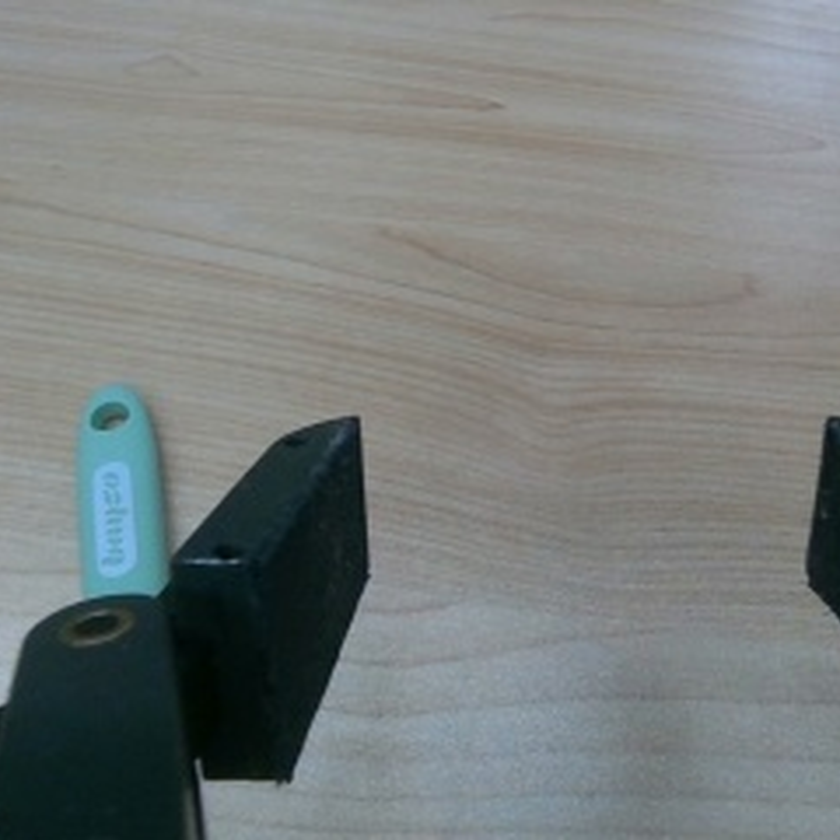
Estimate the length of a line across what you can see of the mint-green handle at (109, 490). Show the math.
Real span ≈ 1.5 cm
Endpoints: (78, 492), (158, 489)
Apparent span = √((158 - 78)² + (492 - 489)²) = 80 px
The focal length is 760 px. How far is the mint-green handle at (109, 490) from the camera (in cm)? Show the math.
Distance from the camera = focal length · real span / apparent span = 760 · 1.5 / 80 = 14.2 cm
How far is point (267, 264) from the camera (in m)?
0.189
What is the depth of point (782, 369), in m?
0.182
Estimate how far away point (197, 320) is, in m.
0.178
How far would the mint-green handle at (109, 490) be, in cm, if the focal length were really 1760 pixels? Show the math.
Distance from the camera = focal length · real span / apparent span = 1760 · 1.5 / 80 = 33.0 cm
